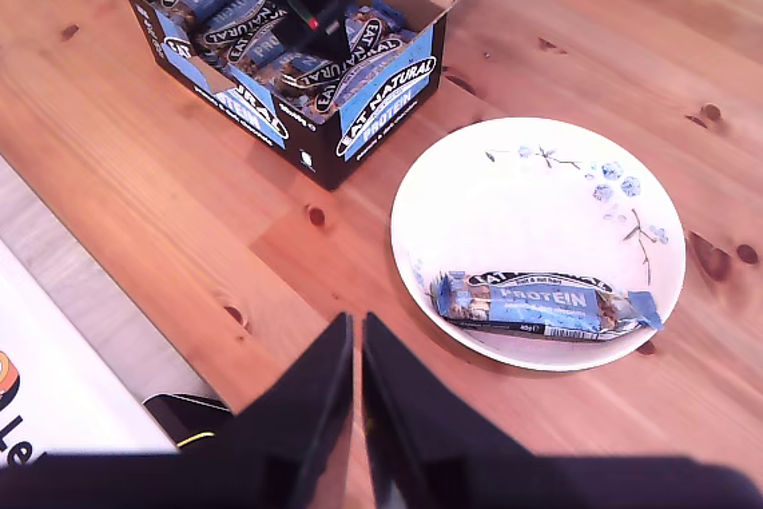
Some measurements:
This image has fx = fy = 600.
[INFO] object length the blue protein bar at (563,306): 141 mm
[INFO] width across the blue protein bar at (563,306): 41 mm
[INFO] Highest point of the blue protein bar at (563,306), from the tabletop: 40 mm
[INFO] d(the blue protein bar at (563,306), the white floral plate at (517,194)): 108 mm
